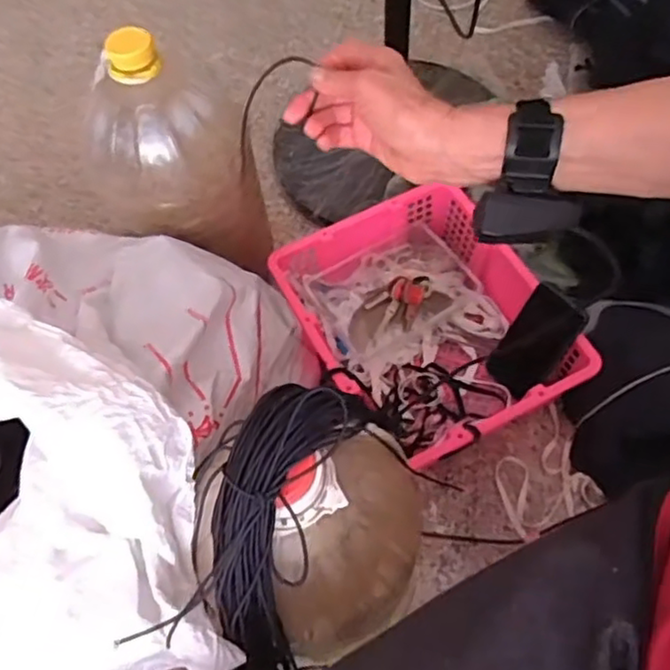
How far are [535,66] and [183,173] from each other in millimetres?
849

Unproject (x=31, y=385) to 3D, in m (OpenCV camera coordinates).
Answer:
(-0.235, 0.039, 0.511)

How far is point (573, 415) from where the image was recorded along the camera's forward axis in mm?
891

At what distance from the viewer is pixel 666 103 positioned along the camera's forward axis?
42.4 cm

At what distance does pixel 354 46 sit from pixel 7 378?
0.369 metres

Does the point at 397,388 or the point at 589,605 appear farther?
the point at 397,388

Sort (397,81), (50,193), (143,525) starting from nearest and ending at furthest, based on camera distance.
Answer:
(397,81) < (143,525) < (50,193)

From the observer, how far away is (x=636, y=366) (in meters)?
0.877

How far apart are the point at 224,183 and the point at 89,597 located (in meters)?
0.462

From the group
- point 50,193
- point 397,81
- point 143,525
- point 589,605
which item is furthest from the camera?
point 50,193

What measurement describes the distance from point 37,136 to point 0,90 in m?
0.132

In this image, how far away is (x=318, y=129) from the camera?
49.9 cm

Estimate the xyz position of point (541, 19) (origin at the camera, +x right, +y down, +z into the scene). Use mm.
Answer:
(427, -652, 1362)

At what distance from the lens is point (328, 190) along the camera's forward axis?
1087mm

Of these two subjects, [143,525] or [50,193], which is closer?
[143,525]

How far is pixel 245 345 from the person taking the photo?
70.0 cm

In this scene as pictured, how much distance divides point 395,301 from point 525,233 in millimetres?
489

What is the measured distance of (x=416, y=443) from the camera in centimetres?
83.1

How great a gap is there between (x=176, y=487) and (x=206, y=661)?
0.430ft

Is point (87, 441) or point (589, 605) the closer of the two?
point (589, 605)

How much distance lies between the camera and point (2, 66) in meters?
1.262

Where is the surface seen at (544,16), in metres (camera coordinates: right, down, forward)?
(0.432, -0.657, 1.361)

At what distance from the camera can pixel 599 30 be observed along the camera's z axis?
122.4cm
